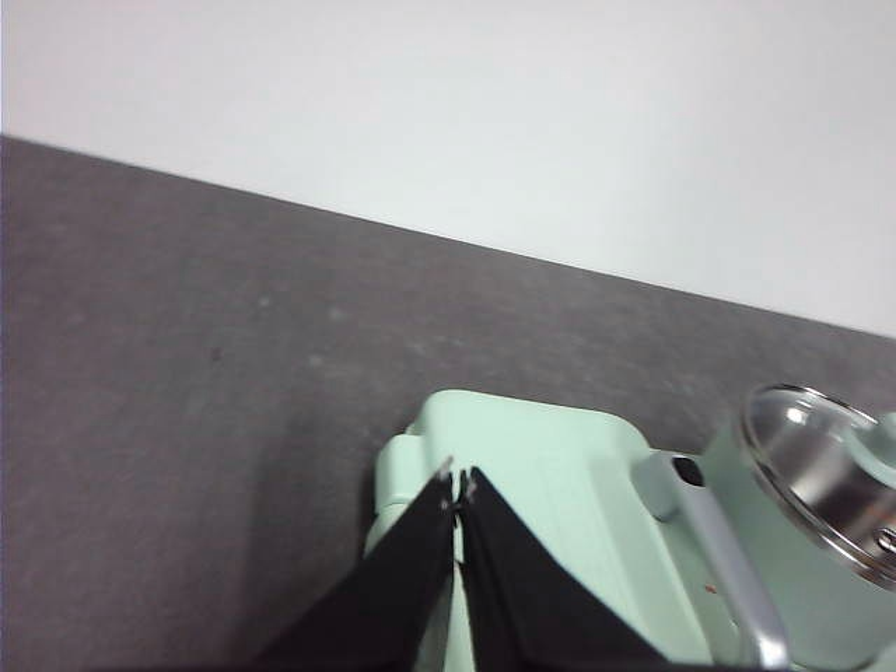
| tool tip to the lid @ x=804, y=437 (centimeters) | 39 |
| the chrome handle @ x=667, y=479 distance along gripper axis (centimeters) | 20 |
| left/right shift for the chrome handle @ x=667, y=479 (centimeters; count right as positive) | 12 |
| the chrome handle @ x=667, y=479 vertical misalignment, end effector frame (centimeters; positive means down) | 13 |
